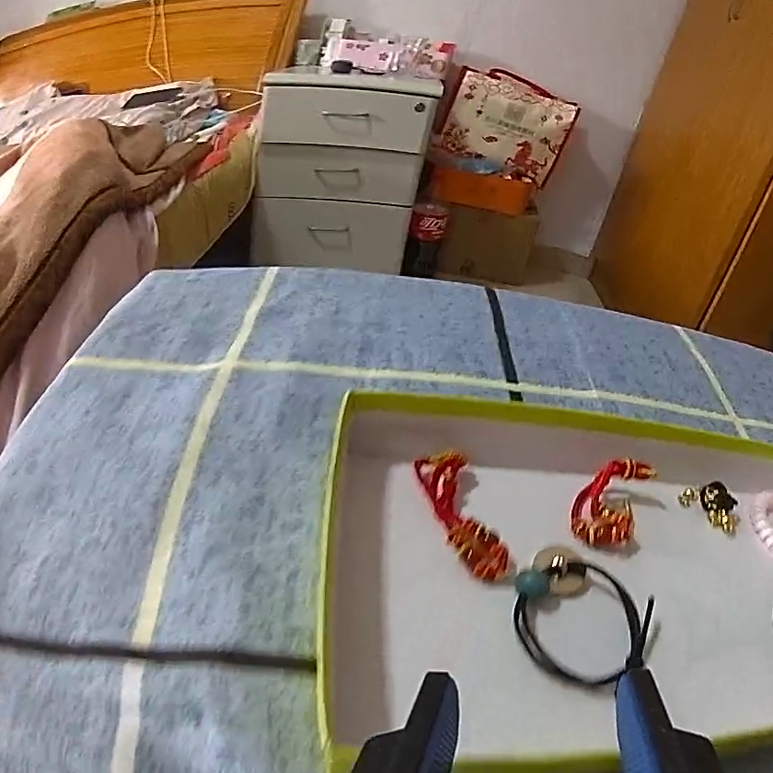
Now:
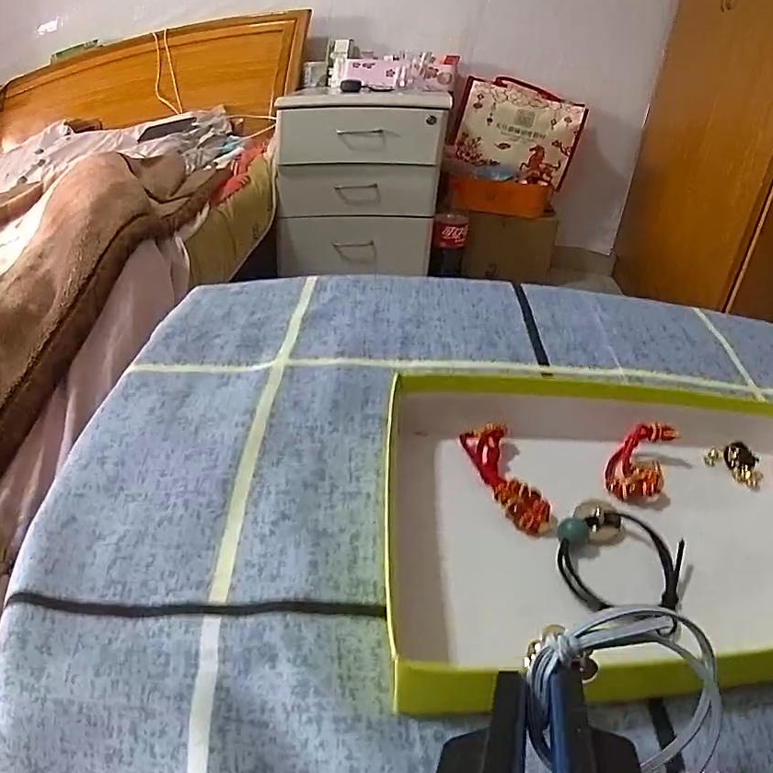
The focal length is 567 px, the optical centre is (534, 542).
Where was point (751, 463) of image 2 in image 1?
[729, 506]
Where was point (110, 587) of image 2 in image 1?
[31, 619]
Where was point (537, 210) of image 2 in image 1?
[519, 207]
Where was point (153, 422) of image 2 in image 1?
[87, 426]
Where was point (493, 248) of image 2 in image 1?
[471, 244]
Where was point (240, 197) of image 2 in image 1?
[218, 173]
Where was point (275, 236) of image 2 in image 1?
[250, 215]
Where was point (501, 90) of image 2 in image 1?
[494, 82]
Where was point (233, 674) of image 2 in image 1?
[155, 733]
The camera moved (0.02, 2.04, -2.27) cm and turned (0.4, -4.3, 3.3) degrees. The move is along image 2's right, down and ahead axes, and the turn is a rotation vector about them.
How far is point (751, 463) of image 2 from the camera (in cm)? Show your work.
Same point in image 1: (729, 506)
Lens distortion: too large to triangulate
Depth ≈ 28.5 cm
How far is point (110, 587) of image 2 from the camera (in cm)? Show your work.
Same point in image 1: (31, 619)
Lens distortion: too large to triangulate
Depth ≈ 17.4 cm
